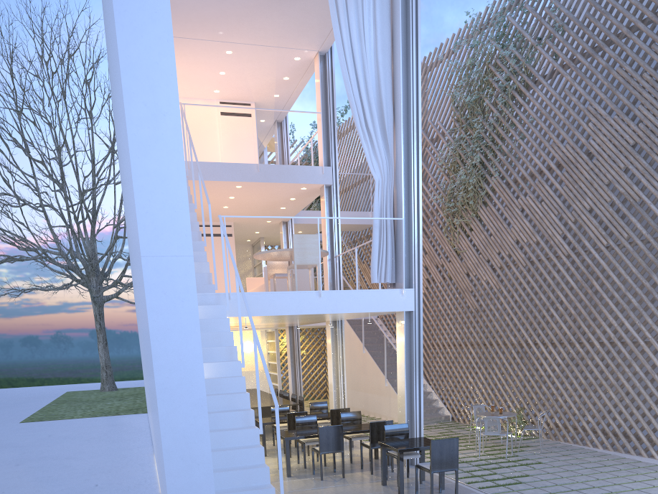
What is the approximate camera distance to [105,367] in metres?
14.7

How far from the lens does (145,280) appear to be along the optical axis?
2.32 meters

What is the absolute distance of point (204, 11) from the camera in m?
5.97

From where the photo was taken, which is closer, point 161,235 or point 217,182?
point 161,235

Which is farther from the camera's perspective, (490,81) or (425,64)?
(425,64)

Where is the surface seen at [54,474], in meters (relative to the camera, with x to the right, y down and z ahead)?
(-2.41, 1.87, 4.84)

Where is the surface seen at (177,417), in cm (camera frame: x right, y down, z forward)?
(-60, 63, 227)

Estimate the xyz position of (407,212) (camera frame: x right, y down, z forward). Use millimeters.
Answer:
(594, -231, 4868)

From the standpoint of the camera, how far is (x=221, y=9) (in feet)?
19.6

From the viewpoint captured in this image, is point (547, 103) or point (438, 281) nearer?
point (547, 103)

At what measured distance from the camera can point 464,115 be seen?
7418 millimetres

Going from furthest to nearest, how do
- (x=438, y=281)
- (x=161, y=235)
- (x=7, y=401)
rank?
(x=7, y=401) → (x=438, y=281) → (x=161, y=235)

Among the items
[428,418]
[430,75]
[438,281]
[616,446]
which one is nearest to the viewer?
[616,446]

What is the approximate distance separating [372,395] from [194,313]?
5.63 m

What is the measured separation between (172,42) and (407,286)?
275 cm

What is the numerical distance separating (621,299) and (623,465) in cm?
139

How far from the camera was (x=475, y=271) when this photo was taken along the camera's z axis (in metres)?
6.80

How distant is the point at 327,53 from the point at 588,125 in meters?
2.60

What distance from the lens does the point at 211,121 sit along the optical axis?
25.4 ft

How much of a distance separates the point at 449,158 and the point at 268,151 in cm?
372

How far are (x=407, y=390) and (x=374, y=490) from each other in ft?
3.45

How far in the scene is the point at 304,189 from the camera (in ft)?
22.3

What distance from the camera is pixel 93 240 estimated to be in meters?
15.2
